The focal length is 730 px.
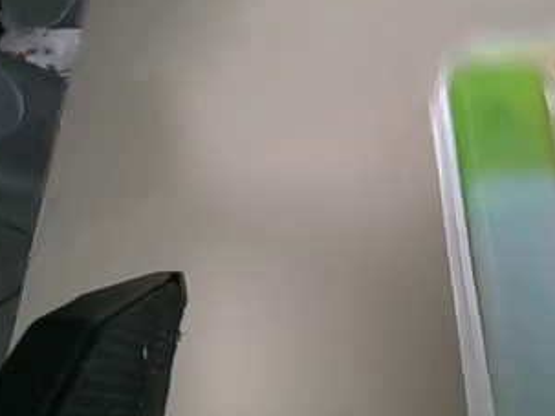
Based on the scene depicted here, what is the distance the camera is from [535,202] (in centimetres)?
17.7

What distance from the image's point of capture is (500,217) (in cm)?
17.6

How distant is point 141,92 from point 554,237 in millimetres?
139

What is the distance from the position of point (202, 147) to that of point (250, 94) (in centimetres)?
2.3

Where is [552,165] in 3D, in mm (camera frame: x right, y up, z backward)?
(71, 11, -181)

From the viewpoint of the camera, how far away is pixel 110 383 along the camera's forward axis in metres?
0.08

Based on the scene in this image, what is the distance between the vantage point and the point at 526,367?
0.16 metres

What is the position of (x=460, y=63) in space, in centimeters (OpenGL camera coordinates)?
(5.8, 4.6, -22.3)

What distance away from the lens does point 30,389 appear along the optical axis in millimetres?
67

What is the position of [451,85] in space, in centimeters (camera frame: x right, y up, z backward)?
(4.8, 3.4, -19.4)

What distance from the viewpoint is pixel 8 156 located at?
41.7cm

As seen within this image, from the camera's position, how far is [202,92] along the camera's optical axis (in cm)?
23.7

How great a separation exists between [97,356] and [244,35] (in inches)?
7.21

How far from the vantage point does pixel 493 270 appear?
17.2 cm

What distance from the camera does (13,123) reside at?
0.42 metres
